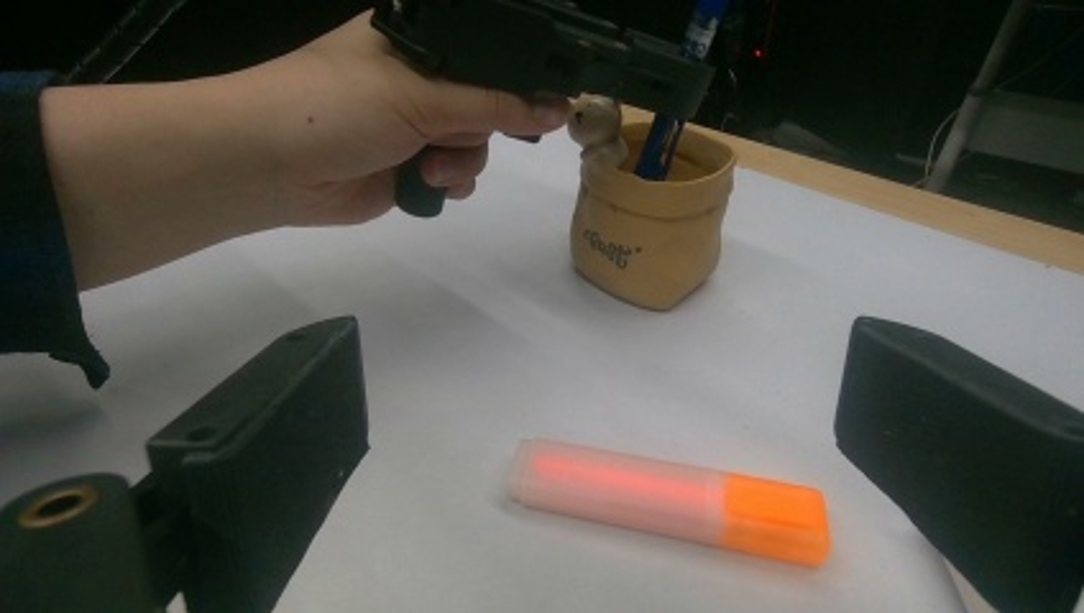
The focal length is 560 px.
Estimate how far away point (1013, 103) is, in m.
1.33
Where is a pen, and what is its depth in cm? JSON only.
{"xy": [665, 136], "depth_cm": 26.3}
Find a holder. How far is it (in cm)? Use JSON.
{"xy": [650, 228], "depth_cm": 27.0}
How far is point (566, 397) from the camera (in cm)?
25.7
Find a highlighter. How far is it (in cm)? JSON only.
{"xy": [671, 501], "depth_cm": 19.8}
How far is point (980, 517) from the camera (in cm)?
7.0
